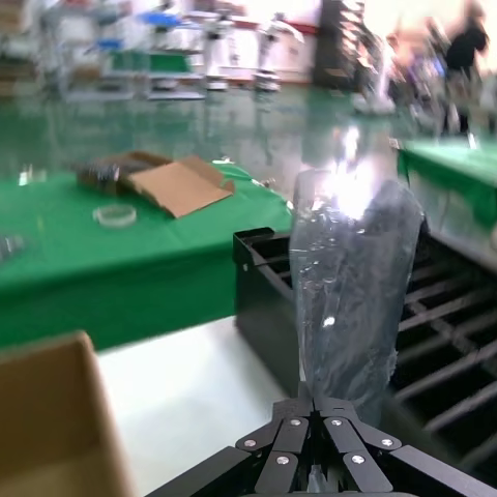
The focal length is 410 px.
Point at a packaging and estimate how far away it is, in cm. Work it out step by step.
Position in the image: (101, 175)
Edges: (80, 183), (171, 162)
Size in pixels = sqrt((171 - 80)^2 + (183 - 162)^2) = 93 px
Actual size: about 26.4 cm
Distance = focal length * actual size / size in pixels = 410 * 26.4 / 93 = 116.4 cm
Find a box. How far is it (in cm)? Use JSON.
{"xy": [41, 439], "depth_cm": 39.3}
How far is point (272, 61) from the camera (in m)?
7.267
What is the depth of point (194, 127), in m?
4.837
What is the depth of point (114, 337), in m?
0.850
